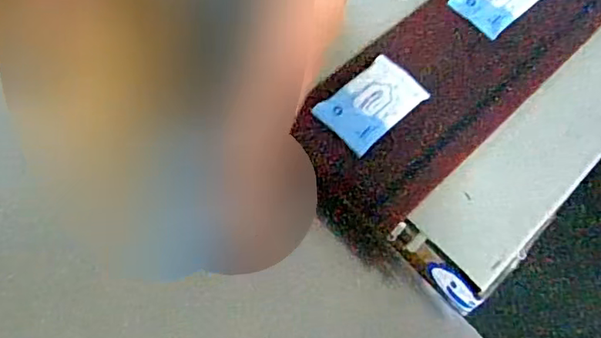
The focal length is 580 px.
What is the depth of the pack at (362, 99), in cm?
77.5
